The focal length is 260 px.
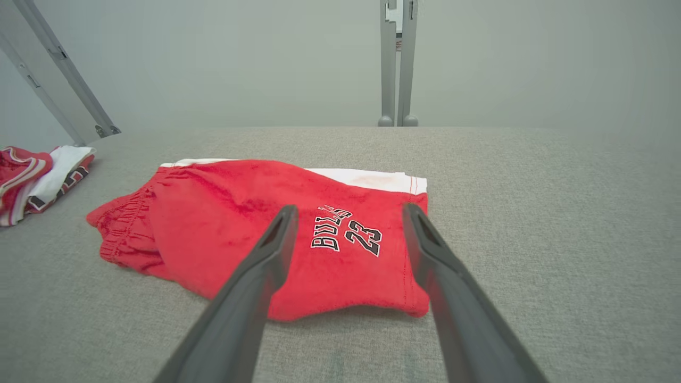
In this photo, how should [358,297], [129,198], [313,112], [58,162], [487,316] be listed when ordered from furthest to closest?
[313,112], [58,162], [129,198], [358,297], [487,316]

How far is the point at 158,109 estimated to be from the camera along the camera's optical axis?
853 mm

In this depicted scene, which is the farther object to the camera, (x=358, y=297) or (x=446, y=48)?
(x=446, y=48)

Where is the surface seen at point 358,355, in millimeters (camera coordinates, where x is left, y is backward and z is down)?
(-12, -179, 113)

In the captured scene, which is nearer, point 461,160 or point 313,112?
point 461,160

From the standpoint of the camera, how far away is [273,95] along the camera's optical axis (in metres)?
0.755

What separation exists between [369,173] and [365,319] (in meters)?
0.150

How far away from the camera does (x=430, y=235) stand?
9.2cm

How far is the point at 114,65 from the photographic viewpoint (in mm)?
774

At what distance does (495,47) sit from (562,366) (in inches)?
25.19

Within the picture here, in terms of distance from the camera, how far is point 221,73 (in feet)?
2.420

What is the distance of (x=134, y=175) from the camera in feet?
1.238

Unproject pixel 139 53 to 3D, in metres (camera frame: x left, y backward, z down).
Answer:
(0.587, -0.738, -0.399)

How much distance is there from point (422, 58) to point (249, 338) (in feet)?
2.301

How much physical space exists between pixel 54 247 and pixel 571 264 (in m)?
0.526

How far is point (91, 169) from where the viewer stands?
1.360 ft

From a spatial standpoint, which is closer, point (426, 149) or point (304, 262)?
point (304, 262)

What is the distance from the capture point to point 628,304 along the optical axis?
0.184 m

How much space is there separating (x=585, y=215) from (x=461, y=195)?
0.376ft

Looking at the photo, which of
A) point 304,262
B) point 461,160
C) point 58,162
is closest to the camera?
point 304,262

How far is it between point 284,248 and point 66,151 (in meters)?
0.515

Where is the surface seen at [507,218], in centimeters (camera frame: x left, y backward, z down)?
(-16.0, -25.1, 2.7)

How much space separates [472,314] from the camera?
0.064 m
